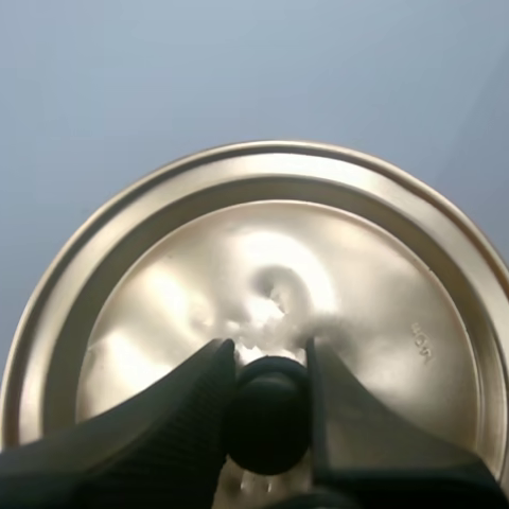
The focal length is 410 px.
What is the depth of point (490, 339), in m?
0.131
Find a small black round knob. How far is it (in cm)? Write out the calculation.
Location: (266, 421)
Endpoints: (265, 357), (265, 474)
Size in pixels = 474 − 357 = 117 px
True size ≈ 3.0 cm
Distance = focal length × true size / size in pixels = 410 × 3.0 / 117 = 10.5 cm
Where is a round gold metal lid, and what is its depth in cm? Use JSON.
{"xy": [263, 244], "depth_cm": 14.1}
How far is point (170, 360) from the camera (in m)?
0.136
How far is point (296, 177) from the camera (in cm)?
13.8
